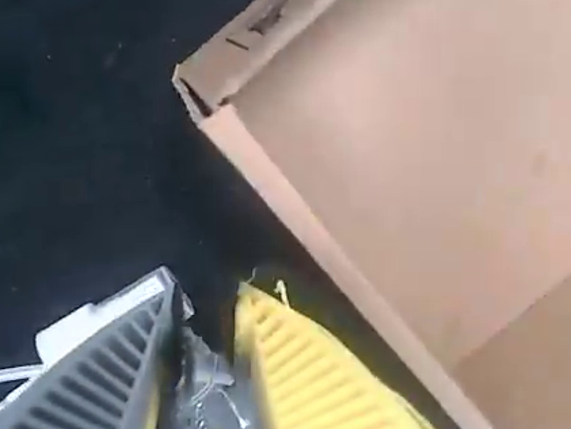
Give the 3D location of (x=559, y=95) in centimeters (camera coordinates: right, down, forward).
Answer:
(9.0, -3.9, 21.1)

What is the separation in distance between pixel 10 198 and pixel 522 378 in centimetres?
17.7

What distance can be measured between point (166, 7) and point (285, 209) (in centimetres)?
6.8

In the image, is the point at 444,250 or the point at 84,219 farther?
the point at 444,250

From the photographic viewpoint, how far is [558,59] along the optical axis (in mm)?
206

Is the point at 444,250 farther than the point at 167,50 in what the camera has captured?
Yes

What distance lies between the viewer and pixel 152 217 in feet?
0.60

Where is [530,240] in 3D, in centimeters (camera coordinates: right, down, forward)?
(8.8, 0.9, 22.7)

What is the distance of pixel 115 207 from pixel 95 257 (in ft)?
0.06

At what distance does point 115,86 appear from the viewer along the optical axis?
16.7 centimetres

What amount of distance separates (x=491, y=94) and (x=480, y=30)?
0.82 inches

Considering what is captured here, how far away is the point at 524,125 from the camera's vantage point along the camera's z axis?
0.690 feet

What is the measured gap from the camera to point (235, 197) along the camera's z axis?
187mm

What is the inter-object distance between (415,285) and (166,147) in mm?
99

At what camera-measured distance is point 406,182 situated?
0.20m

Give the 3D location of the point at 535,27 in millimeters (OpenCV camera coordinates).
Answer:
(78, -58, 200)

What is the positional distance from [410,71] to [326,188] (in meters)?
0.04

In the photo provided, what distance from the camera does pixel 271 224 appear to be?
19.3 cm

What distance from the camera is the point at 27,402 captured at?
89 millimetres

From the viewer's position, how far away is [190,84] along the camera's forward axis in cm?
14.3
